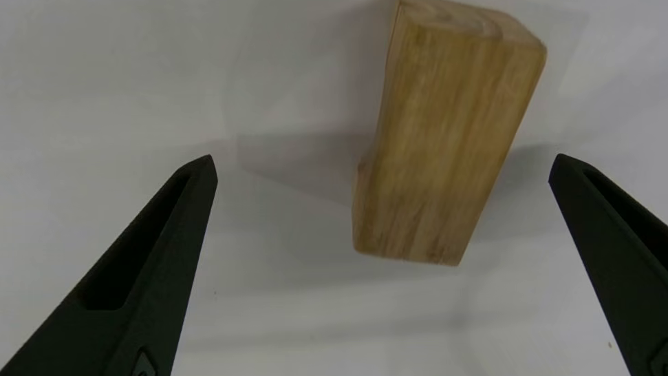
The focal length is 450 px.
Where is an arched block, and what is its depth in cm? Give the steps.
Position in the image: (447, 135)
Edges: (377, 120), (509, 149)
Size in the image = √((509 - 377)² + (149 - 120)²) = 135 px
Actual size ≈ 3.0 cm
Depth = focal length · actual size / size in the image = 450 · 3.0 / 135 = 10.0 cm
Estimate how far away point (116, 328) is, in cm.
7.1
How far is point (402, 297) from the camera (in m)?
0.171
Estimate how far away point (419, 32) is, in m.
0.086
